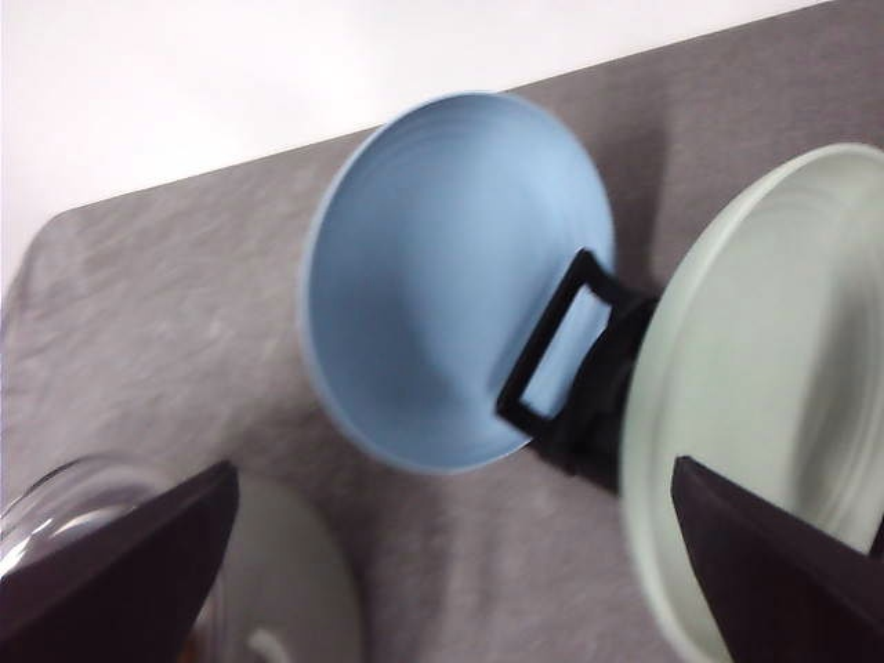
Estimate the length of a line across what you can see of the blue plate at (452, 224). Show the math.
True span ≈ 19.7 cm
Edge pixels: (363, 447), (529, 104)
Span in pixels = √((529 - 363)² + (447 - 104)²) = 381 px
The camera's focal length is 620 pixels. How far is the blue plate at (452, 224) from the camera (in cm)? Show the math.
Depth = focal length × true span / span in pixels = 620 × 19.7 / 381 = 32.1 cm
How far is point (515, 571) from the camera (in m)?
0.369
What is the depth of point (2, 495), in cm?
64.8
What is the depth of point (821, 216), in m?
0.248
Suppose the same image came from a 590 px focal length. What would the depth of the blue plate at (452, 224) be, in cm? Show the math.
Depth = focal length × true span / span in pixels = 590 × 19.7 / 381 = 30.5 cm
